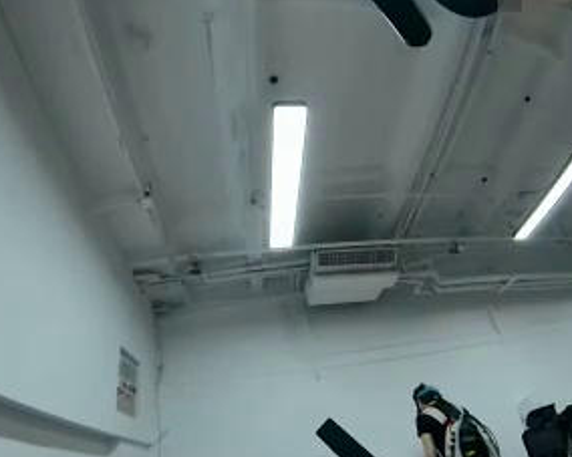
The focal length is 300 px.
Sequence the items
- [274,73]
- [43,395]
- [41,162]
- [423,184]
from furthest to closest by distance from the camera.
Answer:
1. [423,184]
2. [274,73]
3. [41,162]
4. [43,395]

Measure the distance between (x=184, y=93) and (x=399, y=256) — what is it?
2.818 meters

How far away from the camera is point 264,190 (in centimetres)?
266.6

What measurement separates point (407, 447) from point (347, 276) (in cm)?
192.9

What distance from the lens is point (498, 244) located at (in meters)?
3.968

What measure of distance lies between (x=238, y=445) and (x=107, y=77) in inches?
123.97

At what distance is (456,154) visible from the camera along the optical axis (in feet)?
10.194

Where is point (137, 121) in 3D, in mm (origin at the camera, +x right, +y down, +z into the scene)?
(-1015, -805, 2094)

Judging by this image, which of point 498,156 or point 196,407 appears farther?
point 498,156

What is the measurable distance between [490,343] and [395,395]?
63.56 inches

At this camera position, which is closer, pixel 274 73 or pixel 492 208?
pixel 274 73

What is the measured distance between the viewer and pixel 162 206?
103.57 inches

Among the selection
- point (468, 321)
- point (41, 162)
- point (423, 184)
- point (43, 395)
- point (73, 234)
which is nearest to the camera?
point (43, 395)

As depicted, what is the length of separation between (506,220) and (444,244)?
3.961ft

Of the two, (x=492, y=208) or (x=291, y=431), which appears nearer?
(x=291, y=431)

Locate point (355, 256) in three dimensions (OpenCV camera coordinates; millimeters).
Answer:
(708, 268, 3107)

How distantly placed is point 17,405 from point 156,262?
180.8 centimetres

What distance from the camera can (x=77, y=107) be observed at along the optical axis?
172.4 centimetres

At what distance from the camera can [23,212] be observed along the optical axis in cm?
133.5

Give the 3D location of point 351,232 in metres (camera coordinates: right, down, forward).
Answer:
(0.736, 0.030, 3.492)

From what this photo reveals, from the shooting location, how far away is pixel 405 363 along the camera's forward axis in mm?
3129

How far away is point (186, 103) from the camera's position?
2.116 m

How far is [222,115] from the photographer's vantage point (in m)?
2.243
